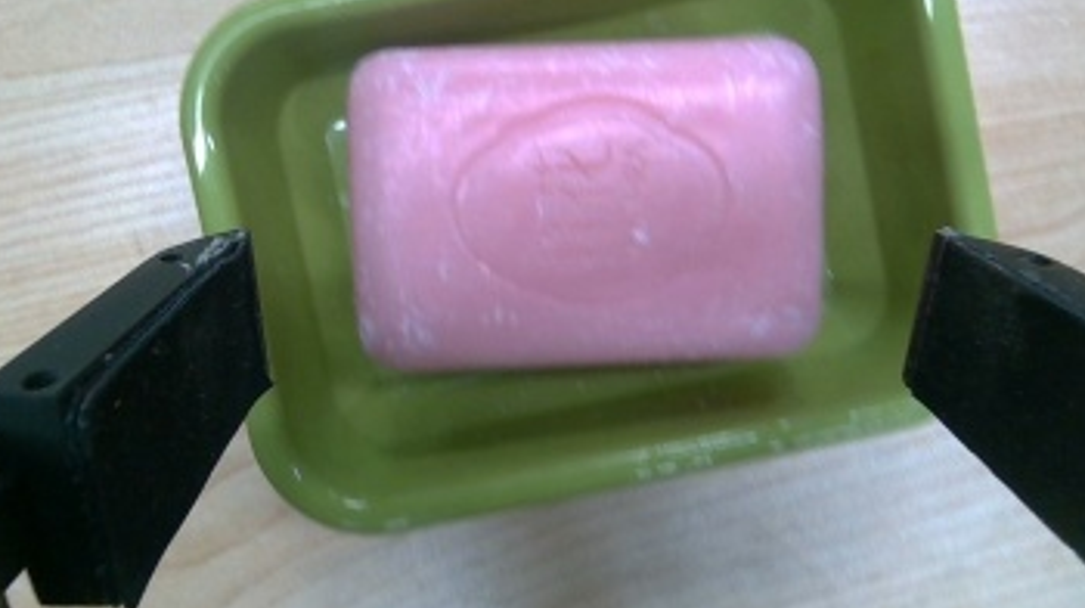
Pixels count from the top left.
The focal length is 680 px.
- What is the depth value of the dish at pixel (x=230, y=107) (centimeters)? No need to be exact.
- Somewhere near 11 cm.
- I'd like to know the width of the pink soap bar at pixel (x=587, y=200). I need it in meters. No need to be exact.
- I'd put it at 0.05 m.
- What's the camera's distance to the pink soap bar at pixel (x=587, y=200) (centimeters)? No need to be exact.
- Approximately 10 cm.
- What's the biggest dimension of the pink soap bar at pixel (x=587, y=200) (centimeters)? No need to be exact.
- It measures roughly 7 cm.
